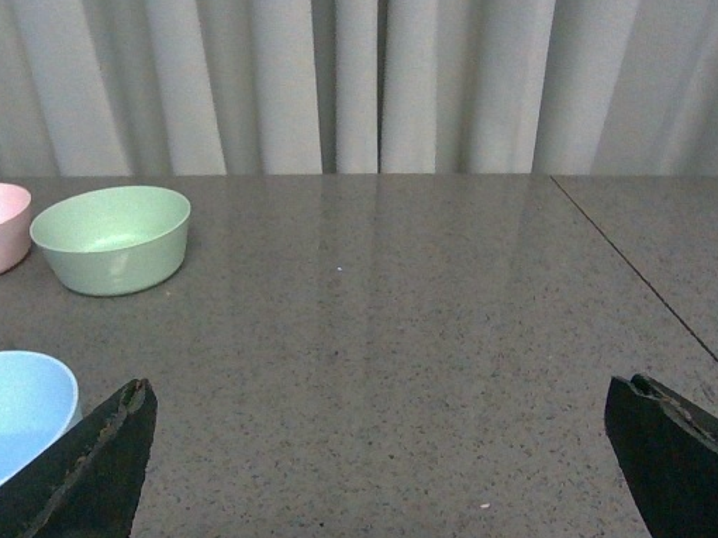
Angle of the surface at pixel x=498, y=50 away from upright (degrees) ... 3
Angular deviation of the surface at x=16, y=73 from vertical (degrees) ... 4
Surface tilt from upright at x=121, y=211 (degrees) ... 18
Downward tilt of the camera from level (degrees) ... 30
